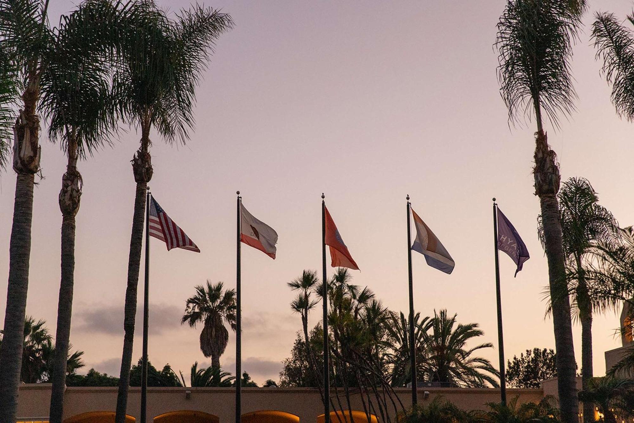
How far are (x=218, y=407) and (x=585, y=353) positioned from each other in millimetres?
14519

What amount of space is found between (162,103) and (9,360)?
1176 cm

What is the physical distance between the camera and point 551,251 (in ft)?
56.9

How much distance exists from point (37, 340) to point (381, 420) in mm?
21281

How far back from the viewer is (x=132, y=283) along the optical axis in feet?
69.8

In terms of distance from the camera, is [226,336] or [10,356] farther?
[226,336]

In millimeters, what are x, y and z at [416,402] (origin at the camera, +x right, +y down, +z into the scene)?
(3227, 6216, 22812)

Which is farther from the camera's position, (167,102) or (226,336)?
(226,336)

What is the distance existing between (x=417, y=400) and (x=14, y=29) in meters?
19.2

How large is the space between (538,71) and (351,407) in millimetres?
17978

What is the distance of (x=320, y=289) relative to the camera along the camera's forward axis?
4322cm

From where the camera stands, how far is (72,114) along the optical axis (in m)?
17.4

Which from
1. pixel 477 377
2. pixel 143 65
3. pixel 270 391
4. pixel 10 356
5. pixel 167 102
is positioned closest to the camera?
pixel 10 356

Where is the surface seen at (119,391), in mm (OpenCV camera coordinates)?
(-5711, 5212, 20234)

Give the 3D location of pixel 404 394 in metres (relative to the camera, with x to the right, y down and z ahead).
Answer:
(3.70, 7.74, 29.69)

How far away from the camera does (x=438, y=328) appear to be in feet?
127

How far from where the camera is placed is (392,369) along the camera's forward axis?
38938 millimetres

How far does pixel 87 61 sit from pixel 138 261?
28.1 ft

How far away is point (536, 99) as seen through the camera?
1850cm

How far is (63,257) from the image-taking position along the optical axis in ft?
71.8

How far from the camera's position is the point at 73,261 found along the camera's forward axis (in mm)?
22078

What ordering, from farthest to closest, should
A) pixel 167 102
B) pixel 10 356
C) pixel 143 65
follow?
pixel 167 102 → pixel 143 65 → pixel 10 356
